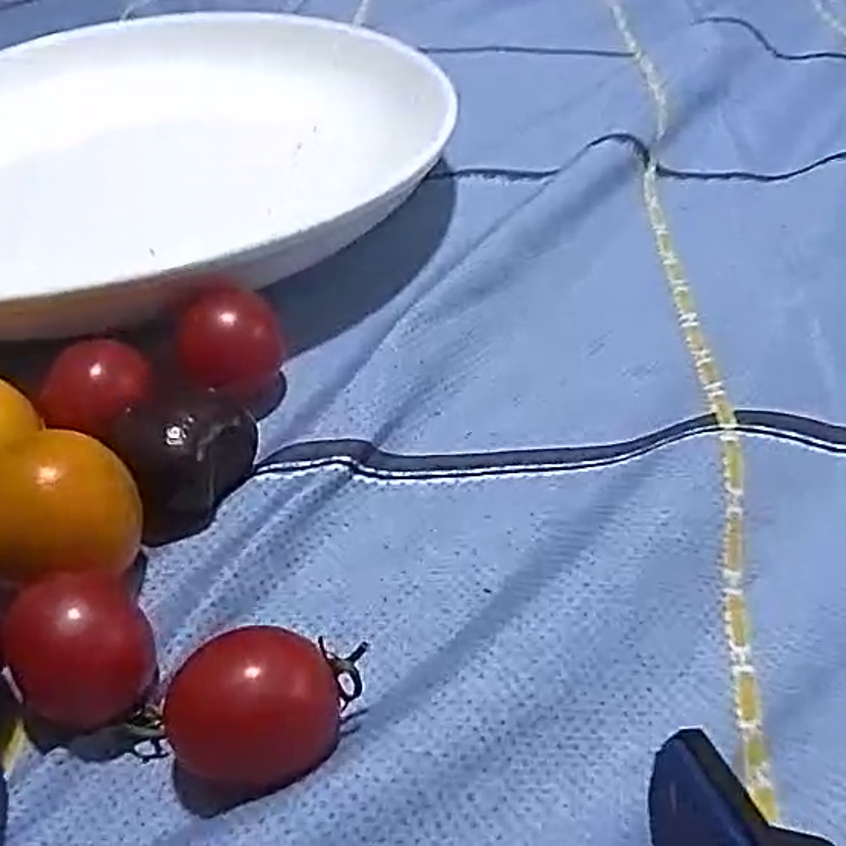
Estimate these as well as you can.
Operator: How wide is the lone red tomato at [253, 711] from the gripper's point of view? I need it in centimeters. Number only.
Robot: 3.1
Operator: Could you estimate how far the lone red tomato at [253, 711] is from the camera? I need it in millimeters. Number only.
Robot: 159
